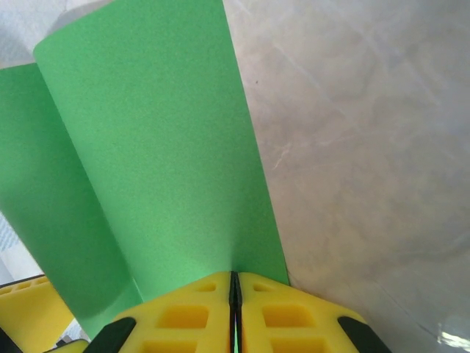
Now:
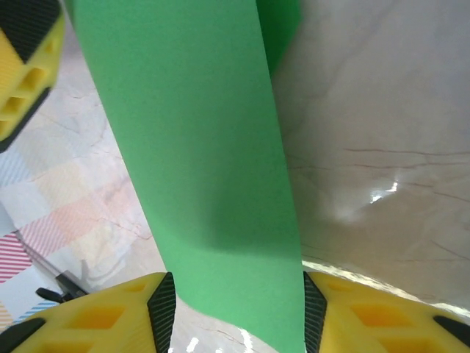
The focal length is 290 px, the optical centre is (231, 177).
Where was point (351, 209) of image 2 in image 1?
out of view
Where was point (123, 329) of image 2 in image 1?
on the gripper
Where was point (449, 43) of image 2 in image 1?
out of view
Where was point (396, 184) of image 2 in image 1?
out of view
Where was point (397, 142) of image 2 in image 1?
out of view
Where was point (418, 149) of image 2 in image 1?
out of view
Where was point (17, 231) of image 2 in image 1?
hidden
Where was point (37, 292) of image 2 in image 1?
out of view
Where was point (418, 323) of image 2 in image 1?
on the gripper
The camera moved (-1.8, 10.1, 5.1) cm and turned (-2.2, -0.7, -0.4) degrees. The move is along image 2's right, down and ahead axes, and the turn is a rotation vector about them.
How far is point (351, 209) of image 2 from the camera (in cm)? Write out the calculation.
Match in image 1: out of view, so can't triangulate
Estimated depth ~ 8.4 cm
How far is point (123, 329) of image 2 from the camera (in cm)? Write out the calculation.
Match in image 1: it moves with the camera, so can't triangulate
Estimated depth ~ 6.0 cm
